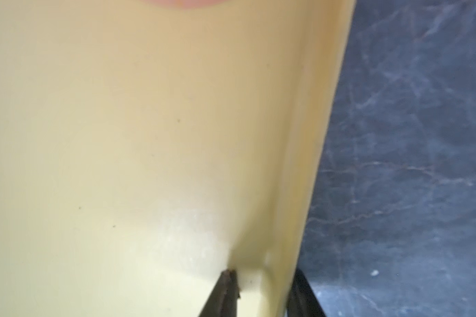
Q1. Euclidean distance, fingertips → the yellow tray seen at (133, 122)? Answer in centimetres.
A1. 7.4 centimetres

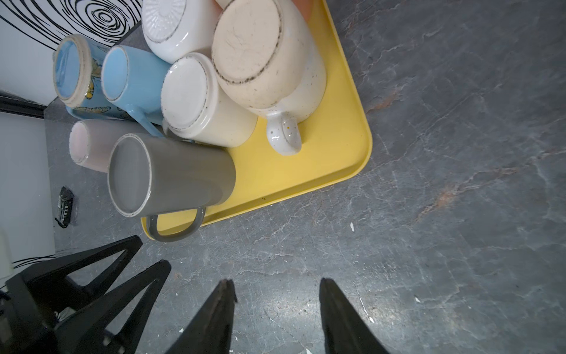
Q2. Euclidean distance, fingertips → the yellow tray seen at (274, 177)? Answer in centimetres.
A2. 16.1 centimetres

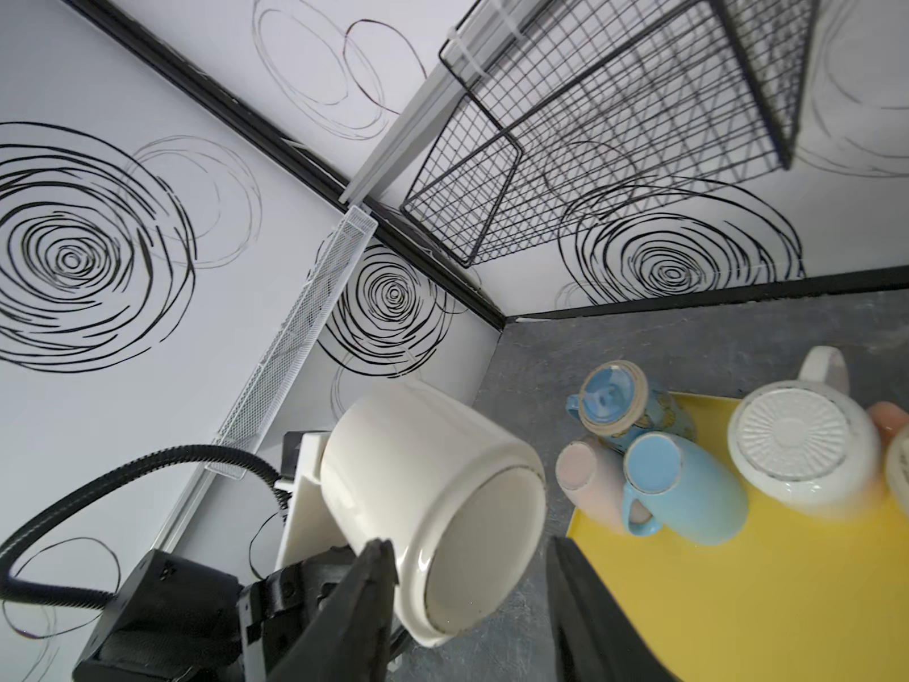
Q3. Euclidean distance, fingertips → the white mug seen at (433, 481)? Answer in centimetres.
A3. 4.9 centimetres

